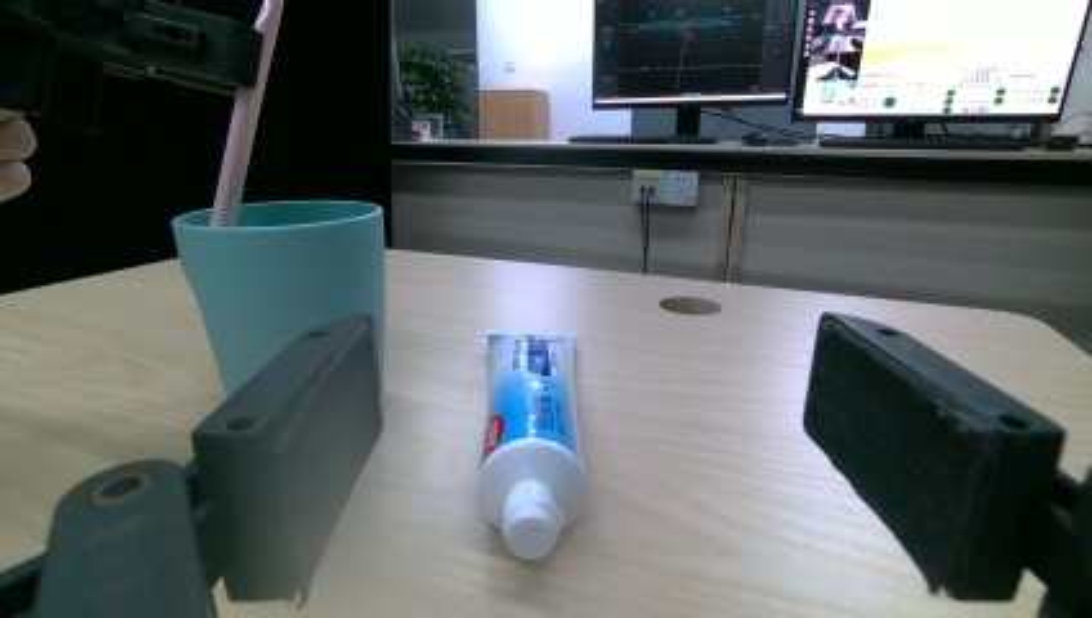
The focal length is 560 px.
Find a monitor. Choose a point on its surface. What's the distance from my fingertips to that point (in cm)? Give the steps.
Where the fingertips would meet: at (589, 341), depth ≈ 11.2 cm
Monitor: at (691, 55), depth ≈ 165.3 cm
Ahead = object depth - fingertip depth = 165.3 - 11.2 = 154.1 cm
Right of the fingertips ≈ 42.5 cm
Down from the fingertips ≈ -75.6 cm
Total distance = √(ahead² + right² + down²) = √(154.1² + 42.5² + (-75.6)²) = 176.8 cm
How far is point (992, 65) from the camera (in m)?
1.33
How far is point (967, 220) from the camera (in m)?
1.24
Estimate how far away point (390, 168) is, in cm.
164.1
